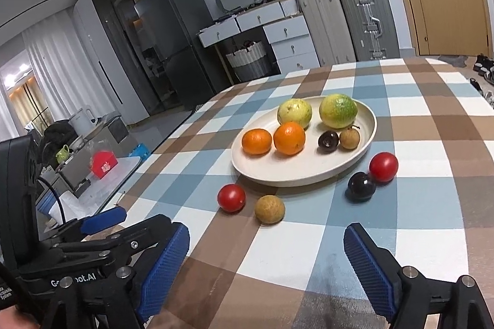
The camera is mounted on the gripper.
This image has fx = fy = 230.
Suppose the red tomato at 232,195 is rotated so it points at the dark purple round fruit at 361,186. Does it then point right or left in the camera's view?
Right.
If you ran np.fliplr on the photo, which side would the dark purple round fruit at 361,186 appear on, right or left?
Left.
